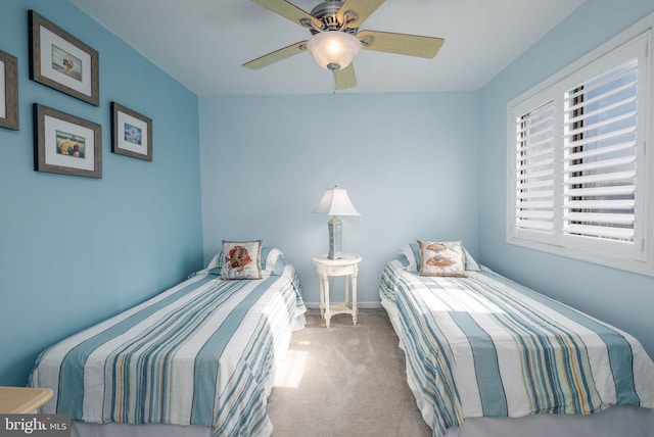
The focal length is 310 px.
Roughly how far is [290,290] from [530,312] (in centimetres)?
183

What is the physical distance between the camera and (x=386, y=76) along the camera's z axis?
2969 millimetres

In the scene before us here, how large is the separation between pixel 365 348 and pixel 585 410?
1490mm

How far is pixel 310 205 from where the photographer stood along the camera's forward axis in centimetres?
353

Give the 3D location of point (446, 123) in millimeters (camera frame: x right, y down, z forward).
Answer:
(1331, -1068, 3453)

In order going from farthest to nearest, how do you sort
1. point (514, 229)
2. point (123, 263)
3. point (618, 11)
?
point (514, 229) > point (123, 263) > point (618, 11)

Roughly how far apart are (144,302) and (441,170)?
3.13 metres

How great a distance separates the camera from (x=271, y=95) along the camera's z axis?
347 centimetres

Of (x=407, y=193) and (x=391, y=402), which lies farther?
(x=407, y=193)

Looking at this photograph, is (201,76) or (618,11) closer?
(618,11)

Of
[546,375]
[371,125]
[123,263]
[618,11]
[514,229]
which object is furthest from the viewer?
[371,125]

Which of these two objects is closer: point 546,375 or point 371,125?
point 546,375

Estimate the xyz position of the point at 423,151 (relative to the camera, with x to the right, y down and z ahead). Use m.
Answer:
(1.08, -0.75, 3.47)

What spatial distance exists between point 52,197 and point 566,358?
9.13ft

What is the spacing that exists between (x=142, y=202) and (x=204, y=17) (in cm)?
146

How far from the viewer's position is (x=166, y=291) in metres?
2.56

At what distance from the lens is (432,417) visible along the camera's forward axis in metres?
1.56

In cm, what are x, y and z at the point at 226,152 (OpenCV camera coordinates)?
(-115, -75, 353)

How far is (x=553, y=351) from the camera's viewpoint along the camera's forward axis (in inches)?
56.6

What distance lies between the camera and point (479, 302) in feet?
6.68

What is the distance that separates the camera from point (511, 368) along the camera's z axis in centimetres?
143

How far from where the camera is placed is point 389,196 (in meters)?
3.50

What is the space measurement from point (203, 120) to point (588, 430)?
394cm
